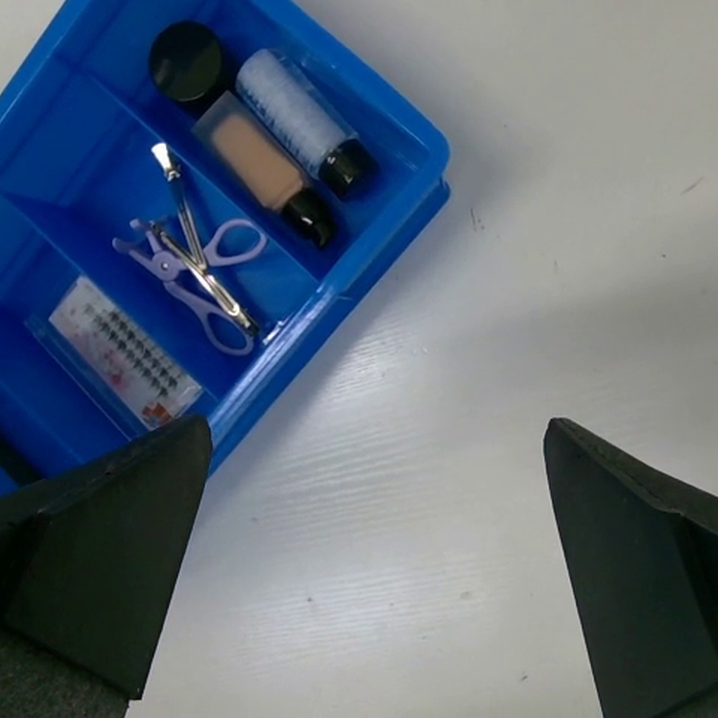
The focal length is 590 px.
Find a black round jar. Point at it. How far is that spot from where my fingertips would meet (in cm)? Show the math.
Where the fingertips would meet: at (374, 430), depth ≈ 14.9 cm
Black round jar: at (186, 63), depth ≈ 32.6 cm
Forward = object depth − fingertip depth = 32.6 − 14.9 = 17.7 cm
Right of the fingertips ≈ -11.3 cm
Down from the fingertips ≈ -18.2 cm
Distance = √(forward² + right² + down²) = √(17.7² + (-11.3)² + (-18.2)²) = 27.8 cm
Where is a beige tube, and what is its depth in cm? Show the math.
Location: (258, 163)
Edge pixels: (211, 109), (291, 198)
Apparent size = √((291 − 211)² + (198 − 109)²) = 120 px
Physical size ≈ 6.9 cm
Distance from the camera = focal length × physical size / apparent size = 590 × 6.9 / 120 = 33.9 cm
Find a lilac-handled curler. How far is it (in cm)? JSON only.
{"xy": [166, 267], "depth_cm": 35.0}
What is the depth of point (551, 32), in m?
0.330
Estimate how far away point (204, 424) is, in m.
0.148
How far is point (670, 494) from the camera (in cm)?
9.3
